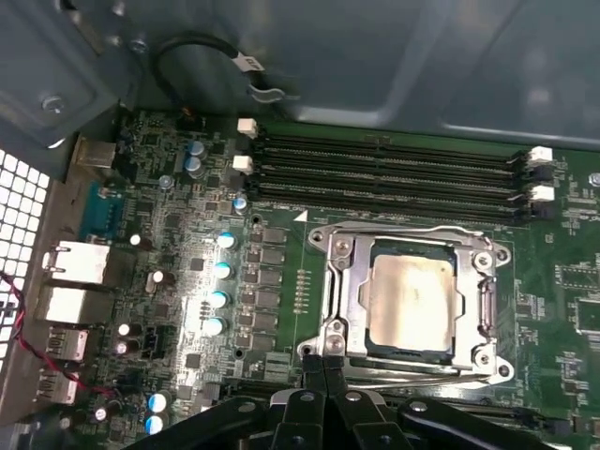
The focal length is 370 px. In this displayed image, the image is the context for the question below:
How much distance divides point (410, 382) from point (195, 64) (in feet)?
0.58

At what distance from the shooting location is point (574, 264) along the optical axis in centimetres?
18.7

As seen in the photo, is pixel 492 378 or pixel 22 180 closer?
pixel 22 180

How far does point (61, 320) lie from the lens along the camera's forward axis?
153mm

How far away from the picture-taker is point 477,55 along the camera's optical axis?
144 mm

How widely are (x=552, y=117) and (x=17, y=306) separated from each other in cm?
25.1

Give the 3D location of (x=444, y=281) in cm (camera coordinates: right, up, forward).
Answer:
(7.0, -2.5, 17.7)

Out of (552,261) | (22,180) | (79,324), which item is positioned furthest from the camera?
(552,261)

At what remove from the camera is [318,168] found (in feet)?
0.64

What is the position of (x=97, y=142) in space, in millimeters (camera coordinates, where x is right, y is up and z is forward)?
(-93, 40, 171)

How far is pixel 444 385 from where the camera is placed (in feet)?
0.56

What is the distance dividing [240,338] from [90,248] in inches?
3.07

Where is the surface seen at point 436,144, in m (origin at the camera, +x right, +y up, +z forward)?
(0.074, 0.045, 0.199)

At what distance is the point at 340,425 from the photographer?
10.5 cm

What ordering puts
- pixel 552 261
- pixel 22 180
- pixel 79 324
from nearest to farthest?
pixel 22 180 → pixel 79 324 → pixel 552 261

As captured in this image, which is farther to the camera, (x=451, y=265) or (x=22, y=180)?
(x=451, y=265)

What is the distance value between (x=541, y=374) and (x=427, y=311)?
6.3cm

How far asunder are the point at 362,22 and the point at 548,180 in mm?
119

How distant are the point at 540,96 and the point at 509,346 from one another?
11.7cm

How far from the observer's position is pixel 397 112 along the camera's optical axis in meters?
0.19

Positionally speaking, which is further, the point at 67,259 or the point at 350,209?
the point at 350,209

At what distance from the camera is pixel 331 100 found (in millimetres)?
192

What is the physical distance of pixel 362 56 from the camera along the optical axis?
0.509 feet
